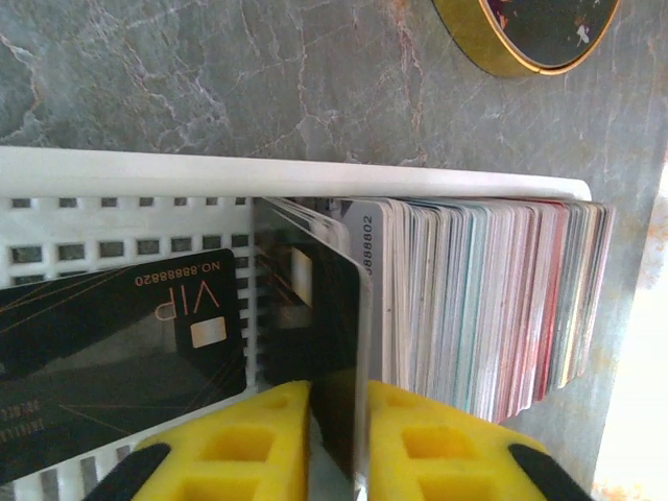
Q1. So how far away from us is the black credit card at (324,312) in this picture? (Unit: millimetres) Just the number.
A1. 84

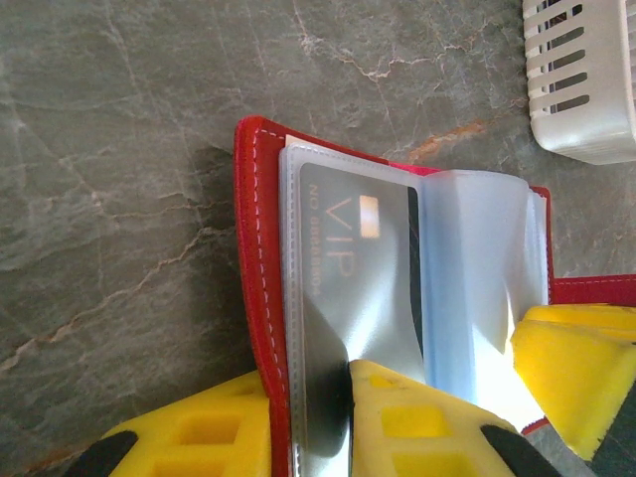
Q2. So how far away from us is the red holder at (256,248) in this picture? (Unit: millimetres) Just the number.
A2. 76

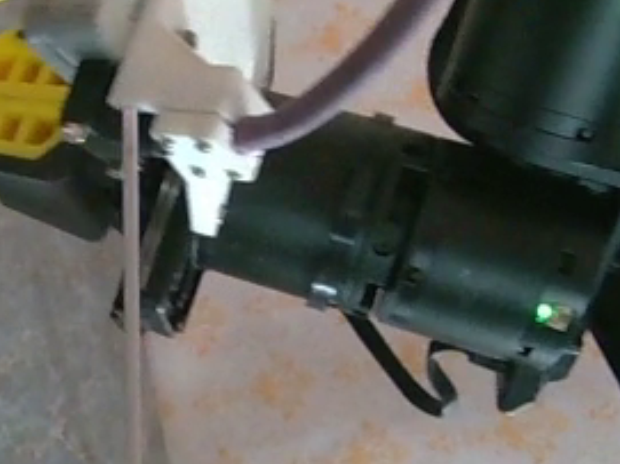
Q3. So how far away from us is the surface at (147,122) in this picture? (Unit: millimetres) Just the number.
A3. 193

